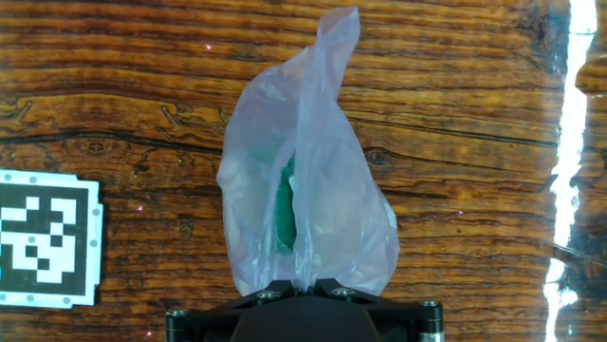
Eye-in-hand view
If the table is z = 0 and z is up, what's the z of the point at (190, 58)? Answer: It's 0.000 m up.
